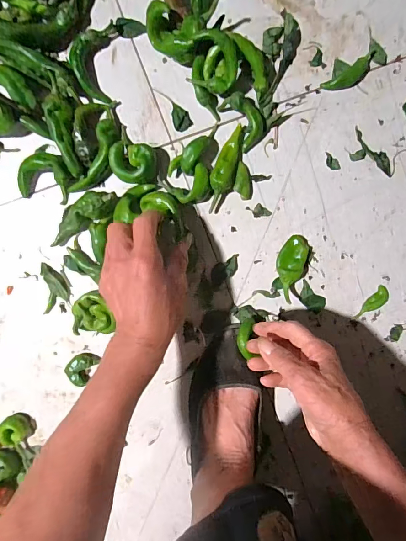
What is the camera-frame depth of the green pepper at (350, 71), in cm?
42.6
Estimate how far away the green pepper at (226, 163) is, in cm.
42.1
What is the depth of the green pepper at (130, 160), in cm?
40.5
